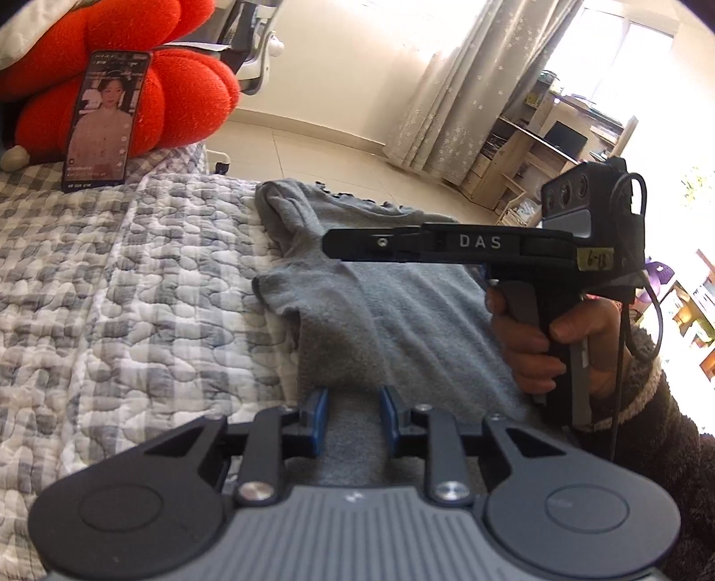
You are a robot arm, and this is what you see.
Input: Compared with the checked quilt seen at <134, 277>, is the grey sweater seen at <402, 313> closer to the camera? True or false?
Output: false
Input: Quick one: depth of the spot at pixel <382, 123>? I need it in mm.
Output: roughly 2048 mm
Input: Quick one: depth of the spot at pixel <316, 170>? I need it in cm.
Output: roughly 156.3 cm
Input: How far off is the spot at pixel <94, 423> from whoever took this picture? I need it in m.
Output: roughly 0.117 m
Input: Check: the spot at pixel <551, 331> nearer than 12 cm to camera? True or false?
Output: false
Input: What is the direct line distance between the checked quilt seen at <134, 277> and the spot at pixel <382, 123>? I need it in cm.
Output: roughly 229.8 cm
